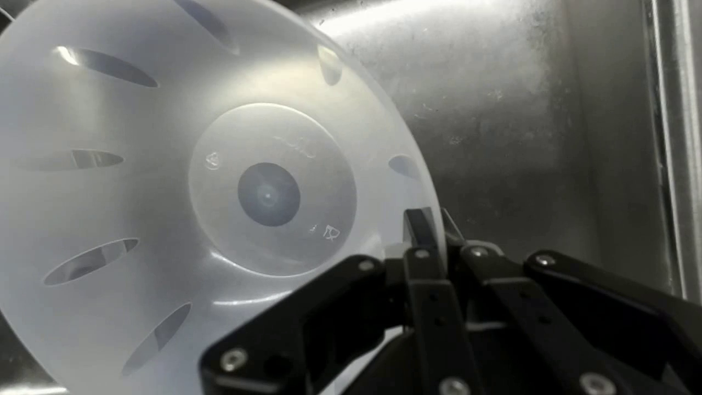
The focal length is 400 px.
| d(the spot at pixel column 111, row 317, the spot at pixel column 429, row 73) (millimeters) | 284 |
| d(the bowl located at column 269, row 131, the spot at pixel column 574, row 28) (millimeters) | 235 |
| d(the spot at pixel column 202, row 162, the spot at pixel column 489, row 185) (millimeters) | 233 |
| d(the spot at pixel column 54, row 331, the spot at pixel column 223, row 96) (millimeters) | 140 |
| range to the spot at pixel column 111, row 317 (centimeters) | 20.9 |
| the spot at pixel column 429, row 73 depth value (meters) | 0.338 |
